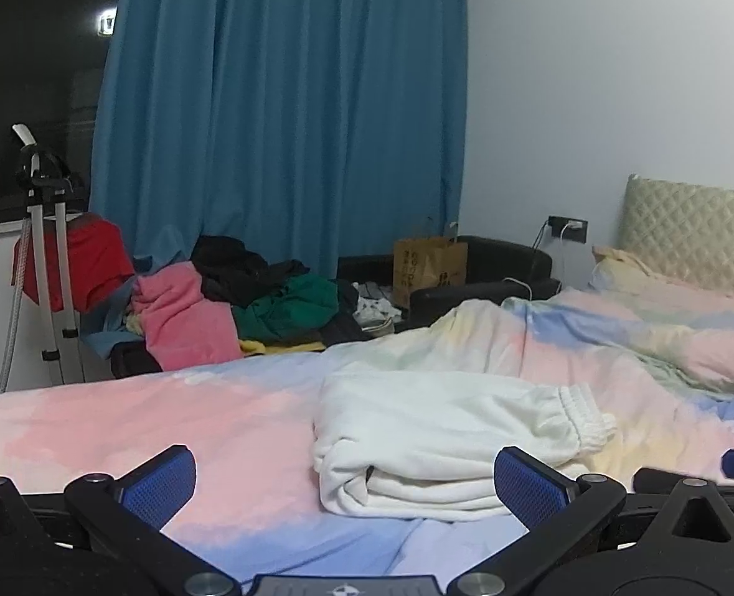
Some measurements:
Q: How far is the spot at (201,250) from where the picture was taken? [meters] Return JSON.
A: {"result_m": 1.72}
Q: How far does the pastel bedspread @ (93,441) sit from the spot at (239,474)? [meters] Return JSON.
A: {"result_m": 0.21}
